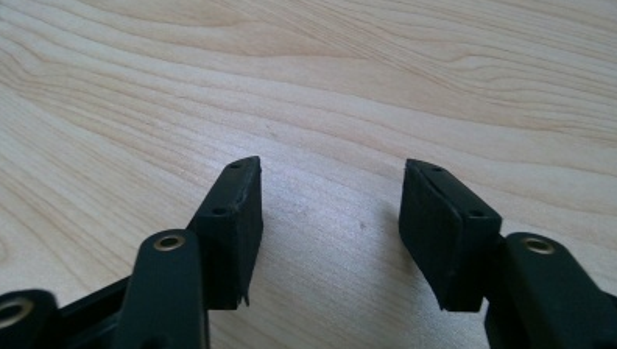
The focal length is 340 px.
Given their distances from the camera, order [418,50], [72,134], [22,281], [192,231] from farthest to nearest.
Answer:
1. [418,50]
2. [72,134]
3. [22,281]
4. [192,231]

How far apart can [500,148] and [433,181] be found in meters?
0.059

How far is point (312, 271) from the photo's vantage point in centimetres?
10.3

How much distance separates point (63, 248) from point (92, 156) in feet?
0.113

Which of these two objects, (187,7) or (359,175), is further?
(187,7)

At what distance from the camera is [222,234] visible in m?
0.069

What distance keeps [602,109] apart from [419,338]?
0.120 metres

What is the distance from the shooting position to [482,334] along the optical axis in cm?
9.5

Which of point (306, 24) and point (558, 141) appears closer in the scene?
point (558, 141)

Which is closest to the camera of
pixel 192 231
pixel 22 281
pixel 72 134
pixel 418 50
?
pixel 192 231

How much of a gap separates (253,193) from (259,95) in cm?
6.4

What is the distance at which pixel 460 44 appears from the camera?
0.154m

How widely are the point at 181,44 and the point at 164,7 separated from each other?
3.0 cm

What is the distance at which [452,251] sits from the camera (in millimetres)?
74

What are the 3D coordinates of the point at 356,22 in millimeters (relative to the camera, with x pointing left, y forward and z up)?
(-22, 160, 72)

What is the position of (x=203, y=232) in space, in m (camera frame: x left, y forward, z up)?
(0.022, 0.069, -0.012)

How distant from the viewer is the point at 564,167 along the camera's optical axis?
0.123 m

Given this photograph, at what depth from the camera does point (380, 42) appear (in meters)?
0.154

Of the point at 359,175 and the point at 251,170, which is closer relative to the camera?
the point at 251,170

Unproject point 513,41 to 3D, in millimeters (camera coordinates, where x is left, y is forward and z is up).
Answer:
(-94, 156, 61)

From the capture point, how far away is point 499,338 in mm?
69

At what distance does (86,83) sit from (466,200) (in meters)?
0.149

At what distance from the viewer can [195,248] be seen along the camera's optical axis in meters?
0.065
